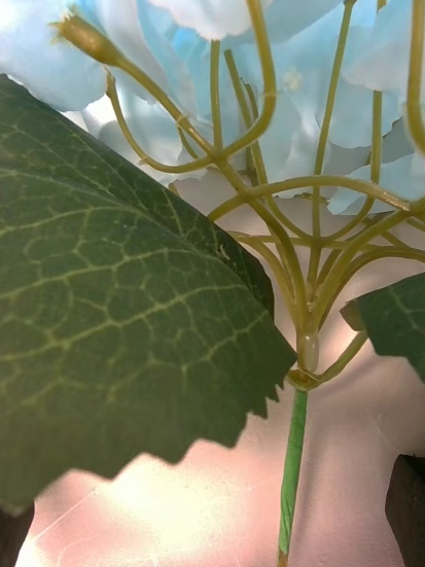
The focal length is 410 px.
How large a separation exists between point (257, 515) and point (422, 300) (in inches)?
3.31

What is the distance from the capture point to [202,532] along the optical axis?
110 mm

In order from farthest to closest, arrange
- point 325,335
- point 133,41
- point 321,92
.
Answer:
point 325,335 → point 321,92 → point 133,41

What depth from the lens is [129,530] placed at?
110 mm

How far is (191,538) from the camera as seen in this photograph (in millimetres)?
110

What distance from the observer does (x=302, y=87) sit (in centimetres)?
9.2

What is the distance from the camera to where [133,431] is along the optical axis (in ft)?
0.113

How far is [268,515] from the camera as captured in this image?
0.110 m

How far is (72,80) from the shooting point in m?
0.070

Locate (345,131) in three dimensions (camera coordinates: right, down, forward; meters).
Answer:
(0.031, -0.036, 0.093)

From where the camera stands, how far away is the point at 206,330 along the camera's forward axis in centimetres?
4.9

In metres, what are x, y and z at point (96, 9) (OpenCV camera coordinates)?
(-0.017, -0.040, 0.057)

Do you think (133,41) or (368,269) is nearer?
(133,41)

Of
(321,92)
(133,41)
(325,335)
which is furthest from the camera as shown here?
(325,335)

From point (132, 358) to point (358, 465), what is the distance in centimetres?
9.5

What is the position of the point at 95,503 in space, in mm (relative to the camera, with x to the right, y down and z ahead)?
(-32, 60, 111)

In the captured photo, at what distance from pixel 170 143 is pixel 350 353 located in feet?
0.226

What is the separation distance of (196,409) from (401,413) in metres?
0.092

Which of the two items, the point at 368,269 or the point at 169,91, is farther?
the point at 368,269

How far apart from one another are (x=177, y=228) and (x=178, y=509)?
0.269ft

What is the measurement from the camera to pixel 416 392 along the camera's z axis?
0.111m

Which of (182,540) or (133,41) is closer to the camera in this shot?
(133,41)

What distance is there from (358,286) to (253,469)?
0.058 metres
